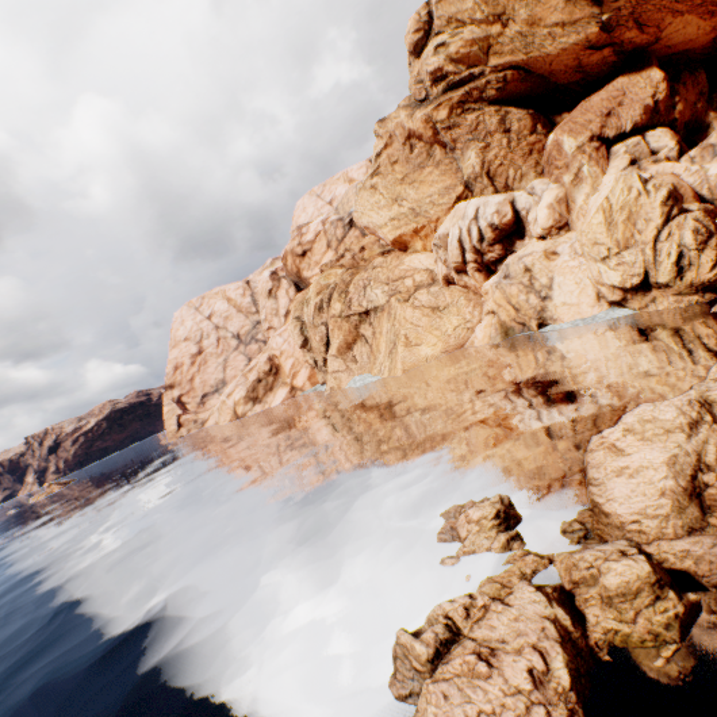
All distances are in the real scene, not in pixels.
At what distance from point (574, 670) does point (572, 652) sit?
280 millimetres

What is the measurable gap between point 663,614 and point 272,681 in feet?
27.1

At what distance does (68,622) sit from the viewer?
18370 millimetres

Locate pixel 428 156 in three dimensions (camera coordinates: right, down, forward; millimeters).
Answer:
(8127, -23495, 51291)

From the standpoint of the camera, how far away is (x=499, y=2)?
36718 millimetres

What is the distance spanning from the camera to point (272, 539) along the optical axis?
1777 cm

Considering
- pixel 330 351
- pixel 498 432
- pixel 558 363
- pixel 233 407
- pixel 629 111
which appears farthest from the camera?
pixel 233 407

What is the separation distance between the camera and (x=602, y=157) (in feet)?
108

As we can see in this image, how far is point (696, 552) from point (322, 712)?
7.70m

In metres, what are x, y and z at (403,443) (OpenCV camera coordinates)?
(2.39, 4.48, 22.64)

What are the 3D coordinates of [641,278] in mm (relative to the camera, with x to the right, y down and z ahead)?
(17064, -4809, 26144)

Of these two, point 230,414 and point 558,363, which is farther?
point 230,414

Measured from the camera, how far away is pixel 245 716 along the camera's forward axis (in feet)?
29.9

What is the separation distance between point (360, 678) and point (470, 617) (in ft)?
9.00

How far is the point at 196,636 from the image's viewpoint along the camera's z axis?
1301 centimetres

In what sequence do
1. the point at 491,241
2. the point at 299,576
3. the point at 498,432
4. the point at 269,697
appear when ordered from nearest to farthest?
the point at 269,697, the point at 299,576, the point at 498,432, the point at 491,241

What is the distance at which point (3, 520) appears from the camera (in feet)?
253

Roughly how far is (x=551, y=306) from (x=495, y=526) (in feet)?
92.0

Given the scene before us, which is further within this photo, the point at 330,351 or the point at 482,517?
the point at 330,351

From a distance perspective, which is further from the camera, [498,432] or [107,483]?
[107,483]

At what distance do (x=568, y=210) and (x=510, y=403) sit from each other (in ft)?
73.3

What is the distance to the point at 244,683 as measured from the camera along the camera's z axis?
1010 cm

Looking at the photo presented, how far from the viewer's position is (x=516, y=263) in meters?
36.9
